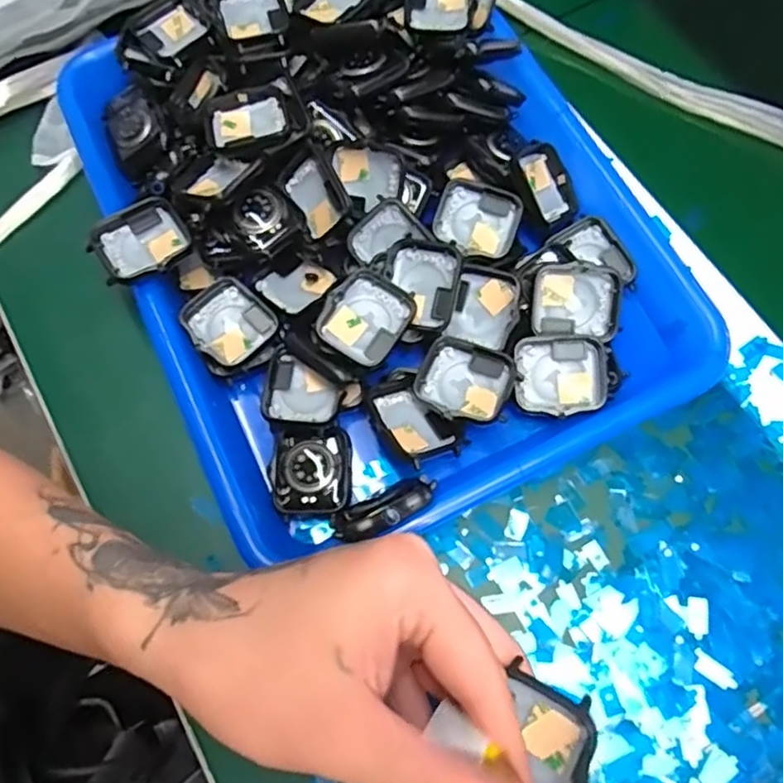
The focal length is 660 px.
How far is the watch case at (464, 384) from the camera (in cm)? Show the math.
Edges: (420, 367), (509, 396)
Physical size ≈ 4.5 cm
Size in the image = √((509 - 420)² + (396 - 367)²) = 94 px
Depth = focal length · physical size / size in the image = 660 · 4.5 / 94 = 31.6 cm
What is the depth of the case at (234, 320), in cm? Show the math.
Edges: (206, 288), (260, 364)
Physical size ≈ 4.7 cm
Size in the image = √((260 - 206)² + (364 - 288)²) = 93 px
Depth = focal length · physical size / size in the image = 660 · 4.7 / 93 = 33.4 cm
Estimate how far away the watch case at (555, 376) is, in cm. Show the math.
Edges: (514, 384), (608, 384)
Physical size ≈ 4.6 cm
Size in the image = 608 - 514 = 94 px
Depth = focal length · physical size / size in the image = 660 · 4.6 / 94 = 32.3 cm
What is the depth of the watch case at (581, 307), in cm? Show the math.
Edges: (531, 301), (619, 301)
Physical size ≈ 4.3 cm
Size in the image = 619 - 531 = 88 px
Depth = focal length · physical size / size in the image = 660 · 4.3 / 88 = 32.2 cm
